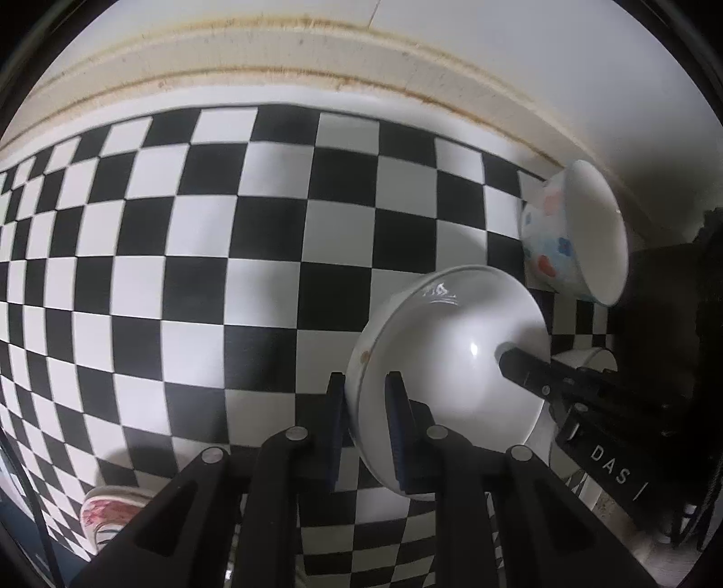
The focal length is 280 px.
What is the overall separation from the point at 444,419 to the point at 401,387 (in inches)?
2.75

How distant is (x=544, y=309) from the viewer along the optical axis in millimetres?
222

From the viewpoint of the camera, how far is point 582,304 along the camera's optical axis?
0.800 feet

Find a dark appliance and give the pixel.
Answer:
[669,289]

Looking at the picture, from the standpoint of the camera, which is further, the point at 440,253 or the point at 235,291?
the point at 440,253

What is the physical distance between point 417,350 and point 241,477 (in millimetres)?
109

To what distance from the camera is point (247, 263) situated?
0.154 meters

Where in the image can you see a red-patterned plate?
(112, 510)

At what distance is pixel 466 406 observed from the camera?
14.9cm

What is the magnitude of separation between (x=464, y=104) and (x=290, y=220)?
0.578ft

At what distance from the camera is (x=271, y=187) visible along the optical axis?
157 mm

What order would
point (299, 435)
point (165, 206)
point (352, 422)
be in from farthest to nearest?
1. point (165, 206)
2. point (352, 422)
3. point (299, 435)

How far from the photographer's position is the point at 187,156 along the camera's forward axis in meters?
0.139

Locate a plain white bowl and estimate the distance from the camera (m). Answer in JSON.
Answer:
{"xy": [456, 357], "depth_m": 0.152}

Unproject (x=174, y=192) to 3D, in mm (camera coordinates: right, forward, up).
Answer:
(-123, 139, 74)

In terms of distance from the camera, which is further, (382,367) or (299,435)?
(382,367)

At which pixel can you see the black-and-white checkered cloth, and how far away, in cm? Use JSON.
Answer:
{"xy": [203, 271], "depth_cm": 14.7}

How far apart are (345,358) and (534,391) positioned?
114mm

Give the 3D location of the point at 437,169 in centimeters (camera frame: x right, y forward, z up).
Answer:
(5.6, 18.7, 10.4)

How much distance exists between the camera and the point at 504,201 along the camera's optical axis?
0.206 m

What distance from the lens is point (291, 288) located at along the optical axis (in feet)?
0.531

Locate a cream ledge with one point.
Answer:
(271, 49)
